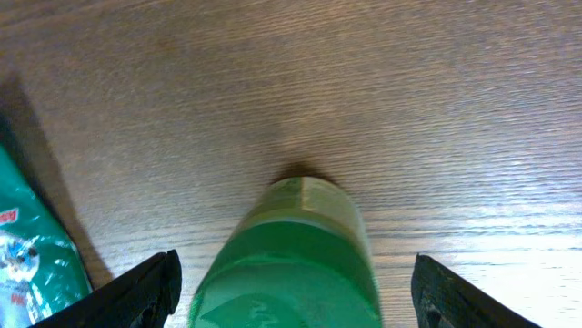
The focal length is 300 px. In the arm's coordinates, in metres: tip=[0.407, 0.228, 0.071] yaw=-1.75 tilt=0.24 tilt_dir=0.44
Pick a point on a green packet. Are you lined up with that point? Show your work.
Green packet: pixel (43, 276)
Where the gripper would land: (287, 271)
Offset right in the image ≈ -0.167 m
Offset up in the image ≈ -0.060 m
Image right, in the arm's axes = (cos(yaw), sin(yaw)) = (cos(-1.75), sin(-1.75)) = (-0.178, -0.984)
Image up, in the arm's axes = (-sin(yaw), cos(yaw)) = (0.984, -0.178)
Move = offset right * image right + offset up * image up = -0.167 * (-0.178, -0.984) + (-0.060) * (0.984, -0.178) = (-0.029, 0.175) m
Goal = tip + move = (0.407, 0.228) + (-0.029, 0.175) = (0.378, 0.403) m
Length of the move = sqrt((-0.029)^2 + 0.175^2) = 0.177 m
Lined up (within 0.02 m)? 0.177 >= 0.02, so no
